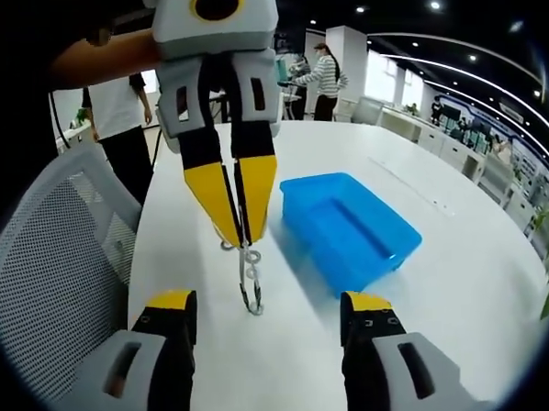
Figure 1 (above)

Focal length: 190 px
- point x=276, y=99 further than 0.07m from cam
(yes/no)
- yes
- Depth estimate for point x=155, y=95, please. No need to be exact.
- approximately 3.02m
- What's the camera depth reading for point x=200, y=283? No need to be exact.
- approximately 0.18m
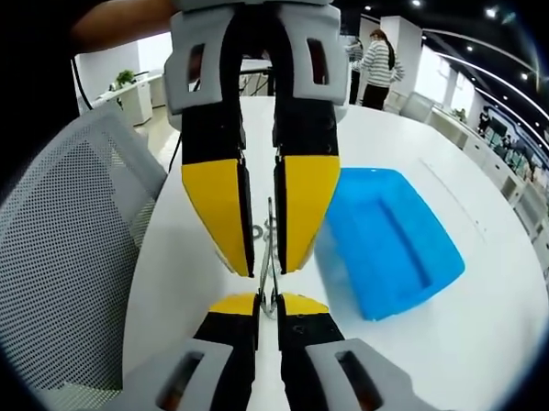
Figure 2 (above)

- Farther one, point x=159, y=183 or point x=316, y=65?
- point x=159, y=183
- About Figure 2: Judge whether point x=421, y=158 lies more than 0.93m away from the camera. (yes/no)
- no
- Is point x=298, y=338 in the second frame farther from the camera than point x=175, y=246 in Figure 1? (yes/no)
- no
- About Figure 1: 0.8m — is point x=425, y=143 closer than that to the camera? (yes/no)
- no
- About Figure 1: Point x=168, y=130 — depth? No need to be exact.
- approximately 0.09m
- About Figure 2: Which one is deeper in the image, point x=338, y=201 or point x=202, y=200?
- point x=338, y=201
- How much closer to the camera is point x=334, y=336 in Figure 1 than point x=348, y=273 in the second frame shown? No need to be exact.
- 0.03m
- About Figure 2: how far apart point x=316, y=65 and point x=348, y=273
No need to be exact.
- approximately 0.18m
